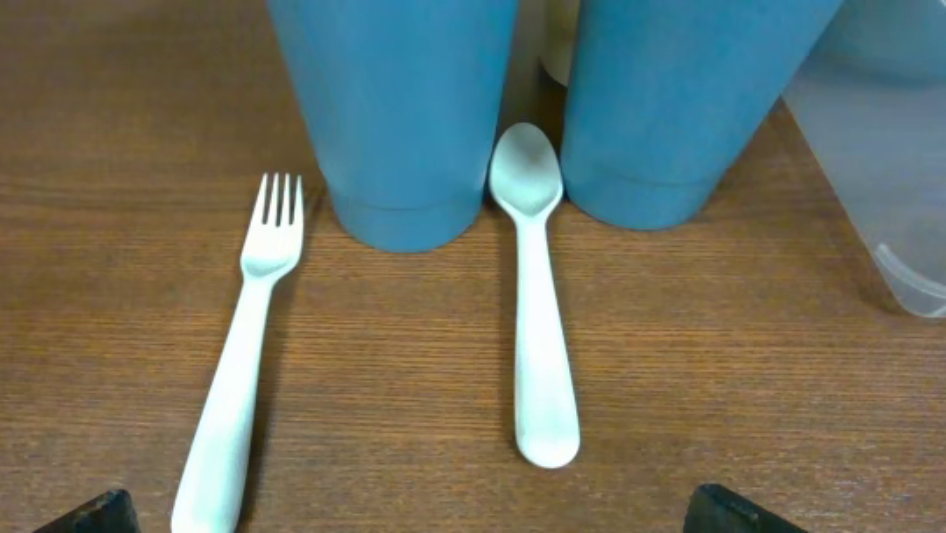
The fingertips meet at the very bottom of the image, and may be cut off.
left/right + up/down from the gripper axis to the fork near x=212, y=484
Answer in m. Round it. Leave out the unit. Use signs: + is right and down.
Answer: [-0.07, 0.06]
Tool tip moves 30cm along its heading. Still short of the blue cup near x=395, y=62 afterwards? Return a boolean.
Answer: false
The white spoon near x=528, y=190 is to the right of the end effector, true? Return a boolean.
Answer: true
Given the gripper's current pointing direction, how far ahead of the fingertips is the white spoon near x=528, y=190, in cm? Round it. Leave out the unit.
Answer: 18
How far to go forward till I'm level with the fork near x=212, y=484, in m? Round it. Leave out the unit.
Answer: 0.07
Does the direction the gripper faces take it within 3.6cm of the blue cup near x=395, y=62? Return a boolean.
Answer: false
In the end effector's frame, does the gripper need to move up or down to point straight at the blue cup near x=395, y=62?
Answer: up
